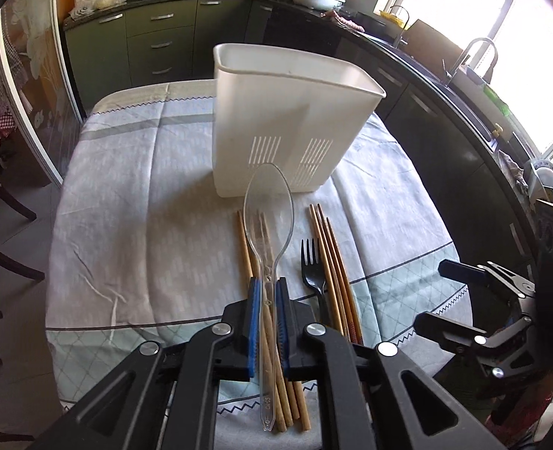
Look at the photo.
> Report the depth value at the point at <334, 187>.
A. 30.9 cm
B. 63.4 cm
A
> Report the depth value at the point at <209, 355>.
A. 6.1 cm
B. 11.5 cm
A
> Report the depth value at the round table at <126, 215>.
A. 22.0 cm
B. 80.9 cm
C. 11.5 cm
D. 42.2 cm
A
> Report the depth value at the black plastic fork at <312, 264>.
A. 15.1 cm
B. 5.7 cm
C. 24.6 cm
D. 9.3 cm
C
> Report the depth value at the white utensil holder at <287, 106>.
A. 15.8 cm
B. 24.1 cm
A
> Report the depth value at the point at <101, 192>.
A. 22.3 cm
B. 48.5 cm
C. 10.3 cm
A
